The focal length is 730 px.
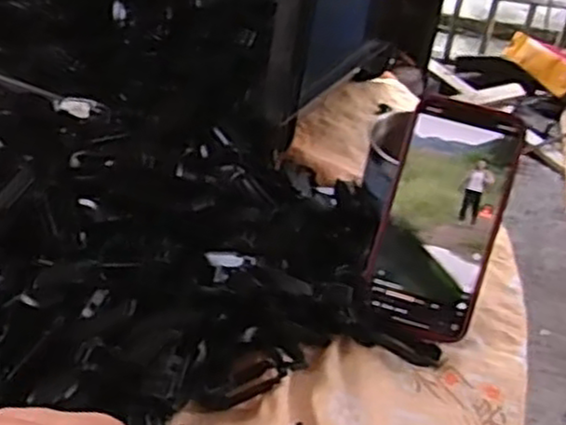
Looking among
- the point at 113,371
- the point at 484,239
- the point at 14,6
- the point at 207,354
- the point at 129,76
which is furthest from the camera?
the point at 14,6

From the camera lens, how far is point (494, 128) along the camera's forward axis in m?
0.507

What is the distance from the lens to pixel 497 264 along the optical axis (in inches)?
23.43

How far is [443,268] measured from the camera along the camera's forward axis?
1.691 ft

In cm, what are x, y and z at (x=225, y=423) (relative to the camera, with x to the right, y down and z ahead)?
(-3.5, 12.8, 44.1)

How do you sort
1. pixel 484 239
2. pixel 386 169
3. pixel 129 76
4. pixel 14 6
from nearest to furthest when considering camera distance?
pixel 484 239 → pixel 386 169 → pixel 129 76 → pixel 14 6

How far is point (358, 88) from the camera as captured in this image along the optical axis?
31.95 inches

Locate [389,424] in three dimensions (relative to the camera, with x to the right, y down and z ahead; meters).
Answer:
(0.066, 0.131, 0.450)

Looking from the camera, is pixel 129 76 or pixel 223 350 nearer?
pixel 223 350

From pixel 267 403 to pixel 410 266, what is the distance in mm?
146

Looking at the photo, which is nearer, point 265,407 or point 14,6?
point 265,407

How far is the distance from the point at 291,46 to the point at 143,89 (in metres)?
0.160

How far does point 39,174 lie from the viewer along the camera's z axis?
472 mm

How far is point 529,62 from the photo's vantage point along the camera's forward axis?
2.743 meters

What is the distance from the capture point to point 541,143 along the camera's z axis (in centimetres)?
250.3

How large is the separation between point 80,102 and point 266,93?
172 millimetres

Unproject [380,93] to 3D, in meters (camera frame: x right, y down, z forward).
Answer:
(0.107, -0.130, 0.811)

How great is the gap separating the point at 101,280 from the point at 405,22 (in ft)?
6.675

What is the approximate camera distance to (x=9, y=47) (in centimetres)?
70.6

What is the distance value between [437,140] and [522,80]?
2341mm

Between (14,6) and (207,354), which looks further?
(14,6)

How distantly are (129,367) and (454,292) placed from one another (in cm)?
23.1

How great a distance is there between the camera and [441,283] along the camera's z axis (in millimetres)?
514
